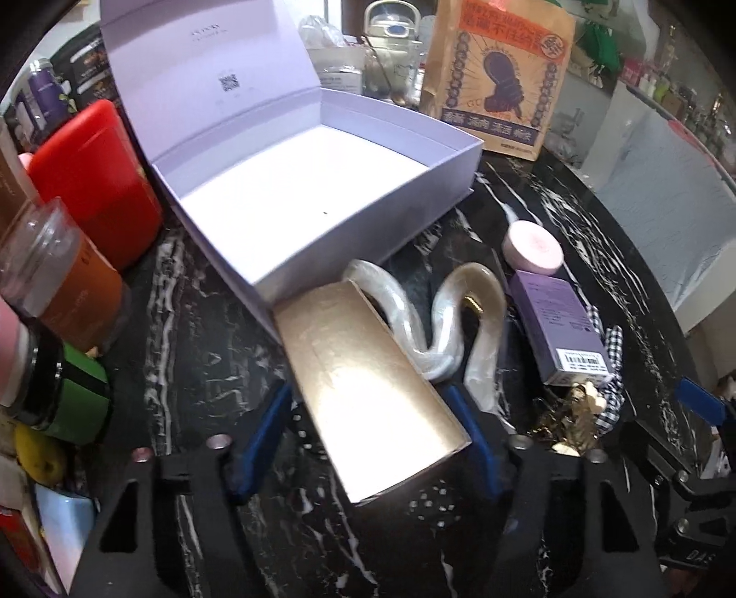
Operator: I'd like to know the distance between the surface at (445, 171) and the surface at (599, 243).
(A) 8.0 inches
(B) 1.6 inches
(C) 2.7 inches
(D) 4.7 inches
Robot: A
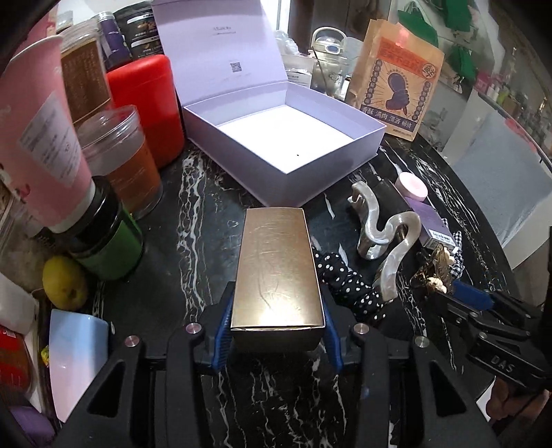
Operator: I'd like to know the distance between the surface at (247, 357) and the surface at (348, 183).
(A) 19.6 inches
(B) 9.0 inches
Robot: B
